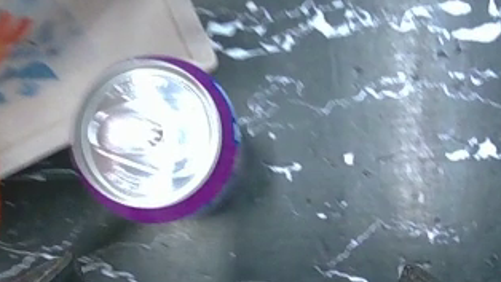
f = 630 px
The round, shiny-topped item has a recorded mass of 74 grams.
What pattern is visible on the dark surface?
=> White, marble-like veining
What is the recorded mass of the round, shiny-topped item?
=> Its recorded mass is 74 grams.
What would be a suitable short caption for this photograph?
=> Purple can seen from above
gripper aperture needed for the purple can at pixel (x=153, y=136) (mm)?
=> The span of the purple can at pixel (x=153, y=136) from edge to edge is 62 millimeters.
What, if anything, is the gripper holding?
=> Nothing visible
